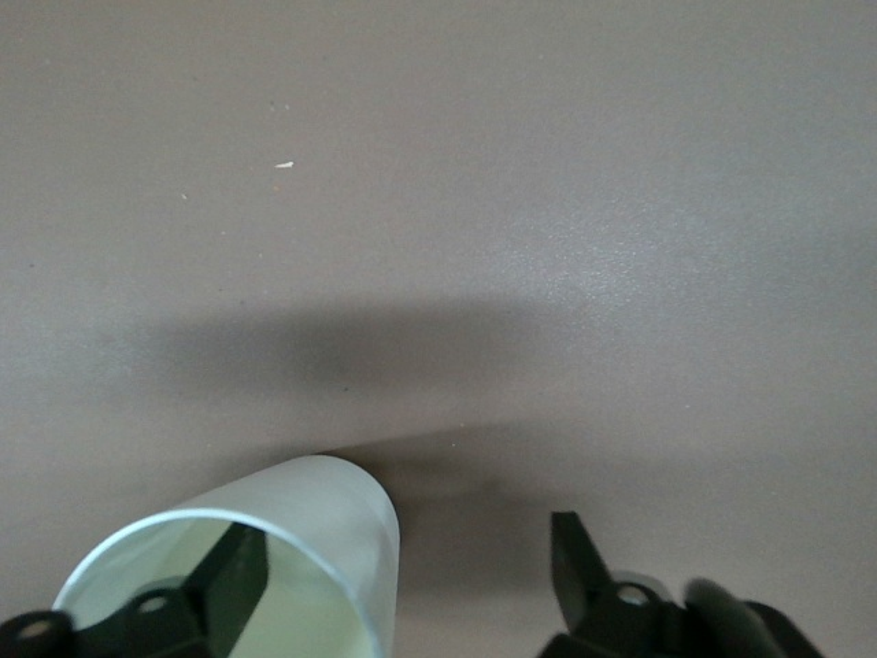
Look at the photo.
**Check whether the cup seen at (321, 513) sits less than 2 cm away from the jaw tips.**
no

